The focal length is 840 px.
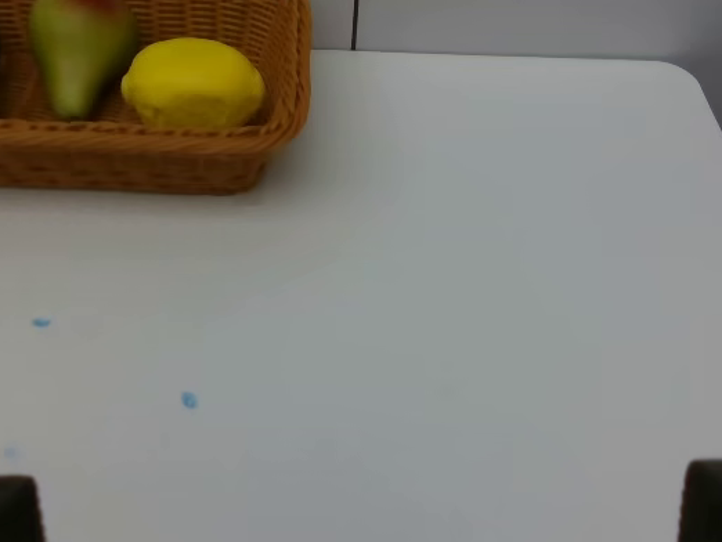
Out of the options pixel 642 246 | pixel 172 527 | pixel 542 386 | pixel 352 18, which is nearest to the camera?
pixel 172 527

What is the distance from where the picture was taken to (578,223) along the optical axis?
56.0cm

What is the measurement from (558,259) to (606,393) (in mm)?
102

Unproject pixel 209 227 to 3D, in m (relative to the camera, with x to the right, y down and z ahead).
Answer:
(-0.095, -0.027, 0.528)

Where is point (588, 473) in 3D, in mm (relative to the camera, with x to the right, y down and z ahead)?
(115, 103, 430)

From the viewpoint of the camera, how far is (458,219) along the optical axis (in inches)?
21.77

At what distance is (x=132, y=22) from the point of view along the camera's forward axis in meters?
0.580

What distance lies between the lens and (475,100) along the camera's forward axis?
64.4cm

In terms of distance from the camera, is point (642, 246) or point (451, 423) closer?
point (451, 423)

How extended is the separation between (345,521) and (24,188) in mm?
301

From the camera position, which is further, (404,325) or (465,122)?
(465,122)

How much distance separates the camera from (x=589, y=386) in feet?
1.535

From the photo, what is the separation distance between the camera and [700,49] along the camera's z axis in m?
0.691

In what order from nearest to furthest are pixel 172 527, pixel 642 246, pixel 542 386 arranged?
pixel 172 527 < pixel 542 386 < pixel 642 246

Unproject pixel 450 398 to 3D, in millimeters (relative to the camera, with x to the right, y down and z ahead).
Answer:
(48, 69, 454)

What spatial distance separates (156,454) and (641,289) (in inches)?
11.94

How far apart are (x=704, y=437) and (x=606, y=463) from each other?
0.193 feet

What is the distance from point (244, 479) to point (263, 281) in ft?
0.433

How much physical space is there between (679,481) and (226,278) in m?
0.271

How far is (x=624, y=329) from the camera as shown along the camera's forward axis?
499 mm

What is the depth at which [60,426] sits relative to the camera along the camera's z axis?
16.63 inches

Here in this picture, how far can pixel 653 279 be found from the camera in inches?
20.84

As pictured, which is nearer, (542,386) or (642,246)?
(542,386)
